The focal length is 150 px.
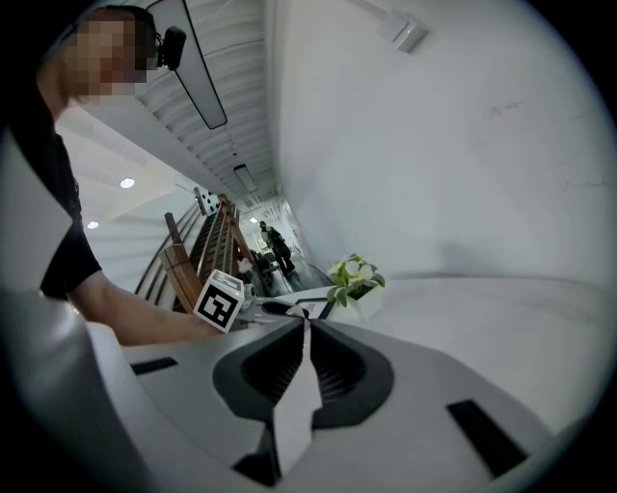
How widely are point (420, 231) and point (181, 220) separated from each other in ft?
15.06

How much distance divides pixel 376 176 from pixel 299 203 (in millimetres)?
1694

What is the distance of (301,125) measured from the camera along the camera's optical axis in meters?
0.86

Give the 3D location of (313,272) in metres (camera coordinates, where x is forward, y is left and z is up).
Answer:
(3.204, -0.074, -0.579)

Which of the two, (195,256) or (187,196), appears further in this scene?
(187,196)

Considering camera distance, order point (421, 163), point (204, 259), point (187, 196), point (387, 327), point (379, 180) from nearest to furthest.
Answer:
point (387, 327)
point (421, 163)
point (379, 180)
point (204, 259)
point (187, 196)

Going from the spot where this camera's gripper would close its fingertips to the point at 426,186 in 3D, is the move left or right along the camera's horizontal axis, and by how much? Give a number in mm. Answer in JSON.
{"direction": "right", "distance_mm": 332}

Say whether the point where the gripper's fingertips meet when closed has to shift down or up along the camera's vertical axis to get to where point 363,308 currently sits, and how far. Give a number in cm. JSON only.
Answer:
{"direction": "down", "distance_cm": 8.3}

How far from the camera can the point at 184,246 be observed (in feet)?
9.04

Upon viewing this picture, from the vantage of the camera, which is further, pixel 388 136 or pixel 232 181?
pixel 232 181

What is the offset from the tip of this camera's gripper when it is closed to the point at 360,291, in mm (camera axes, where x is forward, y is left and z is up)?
(212, -121, -52)

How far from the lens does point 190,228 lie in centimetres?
327.1

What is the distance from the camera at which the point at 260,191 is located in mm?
3740

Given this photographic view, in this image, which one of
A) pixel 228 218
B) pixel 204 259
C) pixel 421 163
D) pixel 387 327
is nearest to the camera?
pixel 387 327

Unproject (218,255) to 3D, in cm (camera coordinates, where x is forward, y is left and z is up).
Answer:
(168.9, 118.6, -12.3)

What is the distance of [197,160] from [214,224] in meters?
1.03

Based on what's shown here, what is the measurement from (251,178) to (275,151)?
0.79 meters

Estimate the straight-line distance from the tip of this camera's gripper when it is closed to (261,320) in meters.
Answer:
0.15

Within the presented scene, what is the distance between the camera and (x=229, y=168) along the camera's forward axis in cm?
238.4

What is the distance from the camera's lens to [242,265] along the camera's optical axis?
8.148 feet

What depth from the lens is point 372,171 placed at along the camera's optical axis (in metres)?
0.51

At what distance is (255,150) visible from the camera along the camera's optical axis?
2.26 m

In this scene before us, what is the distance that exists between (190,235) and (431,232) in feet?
14.75

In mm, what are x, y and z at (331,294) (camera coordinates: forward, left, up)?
(305, -45, -105)

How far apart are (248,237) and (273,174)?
76.45 inches

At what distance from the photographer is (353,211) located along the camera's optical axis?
2.599 feet
